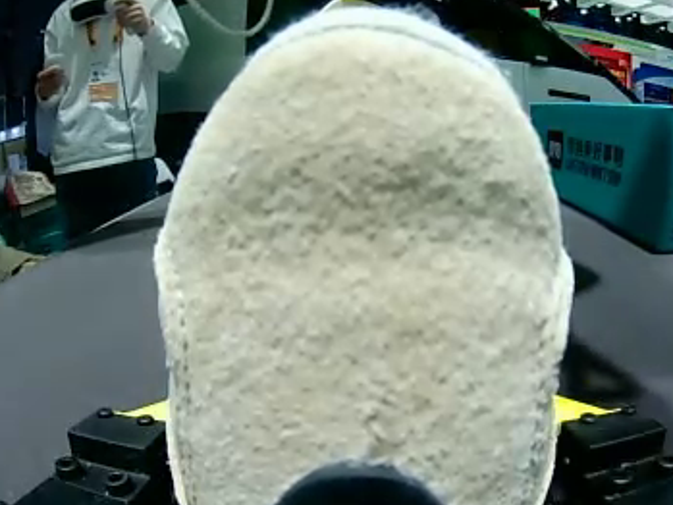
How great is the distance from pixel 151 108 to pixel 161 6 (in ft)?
1.183

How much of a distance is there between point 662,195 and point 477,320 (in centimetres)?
37.4

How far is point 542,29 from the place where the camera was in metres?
2.200

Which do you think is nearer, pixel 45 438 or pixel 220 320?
pixel 220 320

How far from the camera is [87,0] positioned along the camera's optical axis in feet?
3.119

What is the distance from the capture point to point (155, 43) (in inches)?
42.37

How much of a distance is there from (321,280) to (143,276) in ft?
0.965

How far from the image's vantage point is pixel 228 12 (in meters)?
2.311

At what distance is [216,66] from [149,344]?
8.116 ft

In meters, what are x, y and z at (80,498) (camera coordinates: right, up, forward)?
(-0.046, -0.043, 0.052)

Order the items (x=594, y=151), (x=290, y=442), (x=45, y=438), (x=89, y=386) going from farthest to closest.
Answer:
(x=594, y=151) → (x=89, y=386) → (x=45, y=438) → (x=290, y=442)

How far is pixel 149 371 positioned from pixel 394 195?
0.178m

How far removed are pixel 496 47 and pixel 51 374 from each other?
2.827 m

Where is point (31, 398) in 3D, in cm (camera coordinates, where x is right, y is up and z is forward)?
(-15.4, -7.3, 15.3)

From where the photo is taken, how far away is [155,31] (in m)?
1.045

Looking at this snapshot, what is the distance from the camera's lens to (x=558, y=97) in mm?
2270

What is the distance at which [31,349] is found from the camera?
194mm

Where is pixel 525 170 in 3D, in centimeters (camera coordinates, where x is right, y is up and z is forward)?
(2.9, 1.3, 5.7)

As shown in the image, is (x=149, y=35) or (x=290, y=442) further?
(x=149, y=35)

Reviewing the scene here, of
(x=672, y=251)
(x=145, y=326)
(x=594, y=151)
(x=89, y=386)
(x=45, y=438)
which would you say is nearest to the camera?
(x=45, y=438)

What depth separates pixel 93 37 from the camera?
1.024 metres

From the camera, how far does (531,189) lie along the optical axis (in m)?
0.057

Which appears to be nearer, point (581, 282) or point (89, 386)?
point (89, 386)
